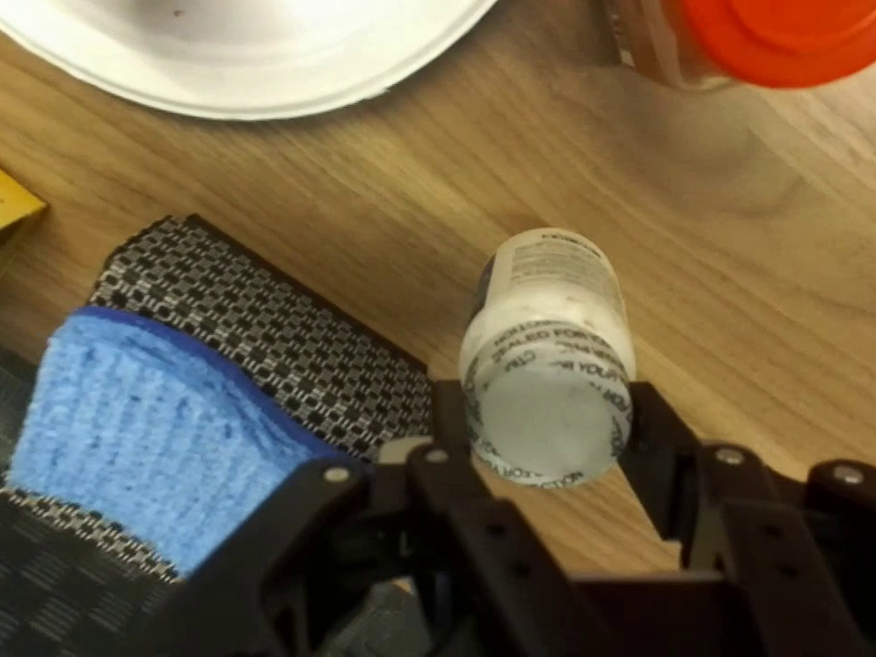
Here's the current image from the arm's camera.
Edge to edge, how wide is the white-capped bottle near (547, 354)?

Approx. 4.2 cm.

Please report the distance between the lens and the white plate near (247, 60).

Approx. 20.8 cm.

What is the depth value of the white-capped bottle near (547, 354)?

Approx. 15.1 cm.

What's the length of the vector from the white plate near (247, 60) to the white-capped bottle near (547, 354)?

Approx. 13.4 cm.

